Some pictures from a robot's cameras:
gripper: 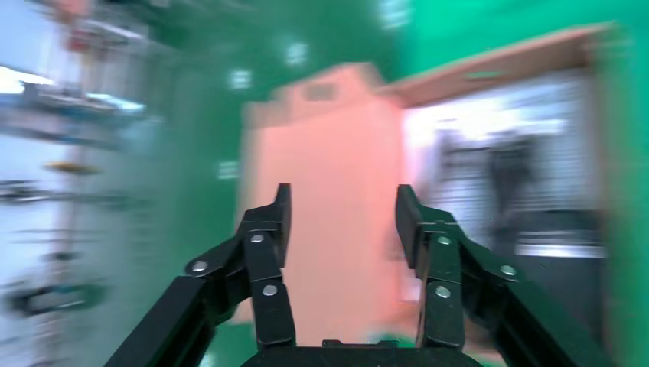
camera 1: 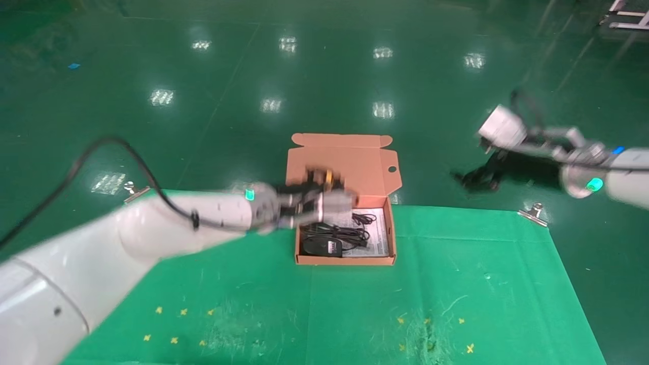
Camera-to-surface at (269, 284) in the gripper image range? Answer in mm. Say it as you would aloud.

Ninety-five millimetres.

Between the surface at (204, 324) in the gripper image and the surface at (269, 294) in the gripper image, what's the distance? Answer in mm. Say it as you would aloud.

Twenty-four millimetres.

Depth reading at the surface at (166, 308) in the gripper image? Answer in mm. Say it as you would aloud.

Eighty-seven millimetres.

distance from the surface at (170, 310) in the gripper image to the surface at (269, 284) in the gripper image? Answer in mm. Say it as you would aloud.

Twenty-six millimetres.

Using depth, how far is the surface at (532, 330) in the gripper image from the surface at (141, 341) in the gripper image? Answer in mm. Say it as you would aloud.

Ninety-eight millimetres.

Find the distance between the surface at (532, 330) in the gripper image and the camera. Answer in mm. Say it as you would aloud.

Eighty-eight millimetres.

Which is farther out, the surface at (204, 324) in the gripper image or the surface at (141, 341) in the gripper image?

The surface at (204, 324) in the gripper image.

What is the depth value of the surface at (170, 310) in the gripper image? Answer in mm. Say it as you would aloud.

Eighty-seven millimetres.

